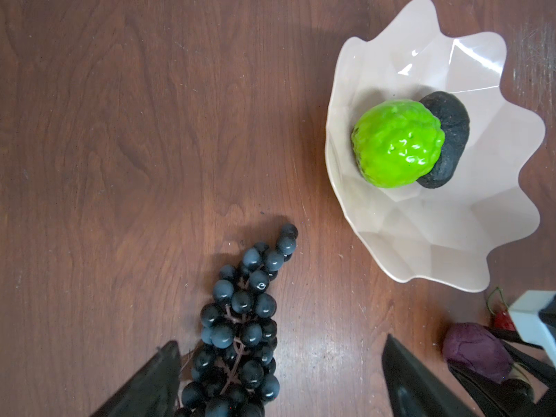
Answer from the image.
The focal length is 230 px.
1. Which is nearest the camera out of the bumpy lime-green ball and the fruit bowl?
bumpy lime-green ball
2. How far should the jaws open to grab the bumpy lime-green ball, in mm? Just the number.
80
3. what depth is the black avocado at
Use mm. Just the number.
236
4. Roughly how far is the fruit bowl at column 431, row 233 from the bumpy lime-green ball at column 398, row 133 in the actual scene, in mm? Just the number.
107
